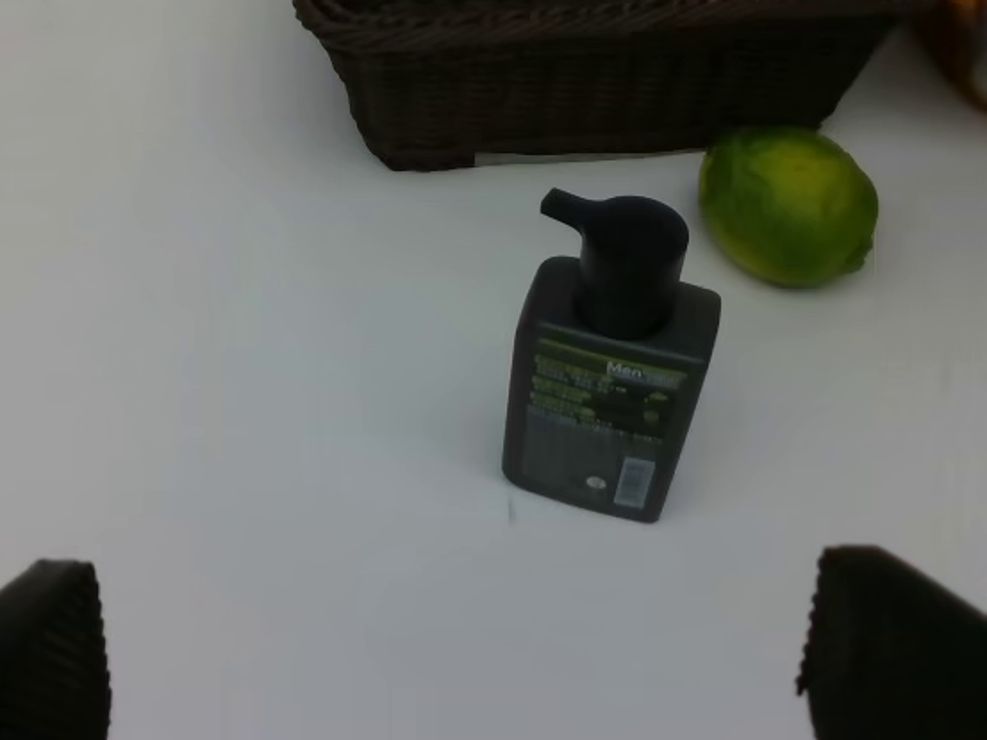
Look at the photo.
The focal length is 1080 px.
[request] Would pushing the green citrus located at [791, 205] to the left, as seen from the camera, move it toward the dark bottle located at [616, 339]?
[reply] yes
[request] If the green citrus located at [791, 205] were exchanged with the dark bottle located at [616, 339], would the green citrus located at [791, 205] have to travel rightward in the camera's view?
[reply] no
